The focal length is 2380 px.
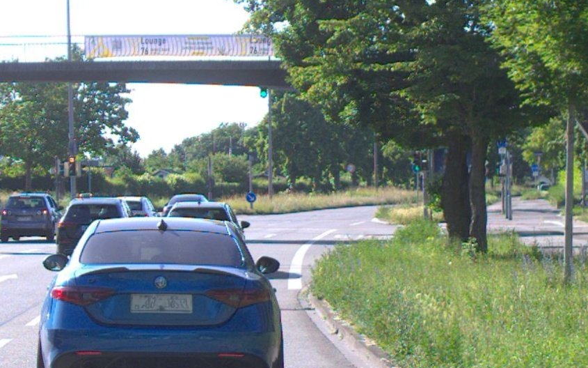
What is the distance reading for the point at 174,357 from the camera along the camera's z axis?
16.9 meters

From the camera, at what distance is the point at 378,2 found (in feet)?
169

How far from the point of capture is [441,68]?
45.0m

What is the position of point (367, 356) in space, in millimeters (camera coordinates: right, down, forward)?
(722, 1702, 23726)

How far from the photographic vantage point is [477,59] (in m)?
43.1

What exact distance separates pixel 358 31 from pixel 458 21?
8718 mm

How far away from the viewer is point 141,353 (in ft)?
55.4

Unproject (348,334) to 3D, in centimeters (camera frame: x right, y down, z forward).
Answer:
(63, 170, 2717)

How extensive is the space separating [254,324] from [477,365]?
2.32 m

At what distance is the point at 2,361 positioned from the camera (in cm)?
2239

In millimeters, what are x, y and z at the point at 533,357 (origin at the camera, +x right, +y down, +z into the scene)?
(1776, 1280, 17793)

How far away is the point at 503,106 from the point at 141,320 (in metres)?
28.6

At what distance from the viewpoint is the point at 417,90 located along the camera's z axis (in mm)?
45459

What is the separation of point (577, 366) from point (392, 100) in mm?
33034

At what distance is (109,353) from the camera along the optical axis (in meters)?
16.9

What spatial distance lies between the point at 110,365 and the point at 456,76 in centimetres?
2900

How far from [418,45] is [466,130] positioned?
875 cm

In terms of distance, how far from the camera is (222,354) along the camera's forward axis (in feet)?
55.5
